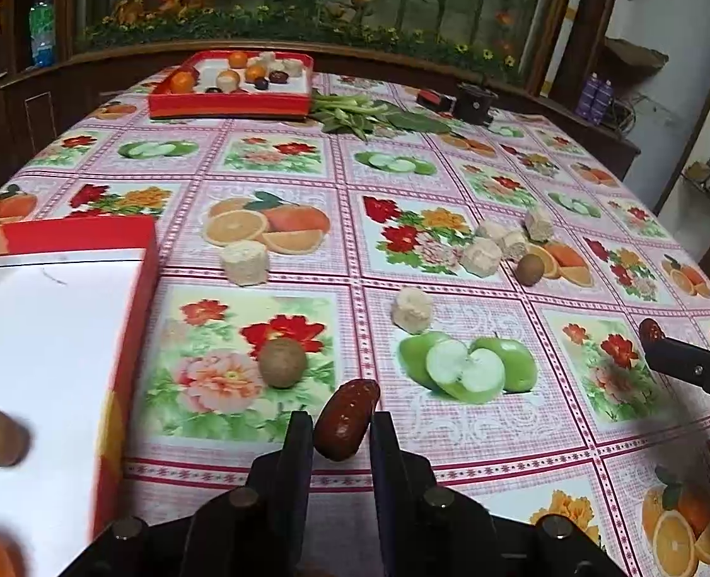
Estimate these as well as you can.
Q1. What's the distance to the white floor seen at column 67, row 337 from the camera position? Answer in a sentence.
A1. Seen from the camera, the white floor seen at column 67, row 337 lies at a depth of 14.9 centimeters.

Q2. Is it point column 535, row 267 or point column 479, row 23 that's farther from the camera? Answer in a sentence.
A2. In this photo, of point column 535, row 267 and point column 479, row 23, the more distant one is point column 479, row 23.

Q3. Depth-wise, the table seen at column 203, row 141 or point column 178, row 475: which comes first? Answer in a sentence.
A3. Of the table seen at column 203, row 141 and point column 178, row 475, the lower depth value goes to point column 178, row 475.

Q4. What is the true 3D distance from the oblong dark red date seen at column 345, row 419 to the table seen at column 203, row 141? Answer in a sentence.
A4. The actual distance between the oblong dark red date seen at column 345, row 419 and the table seen at column 203, row 141 is close to 33.9 centimeters.

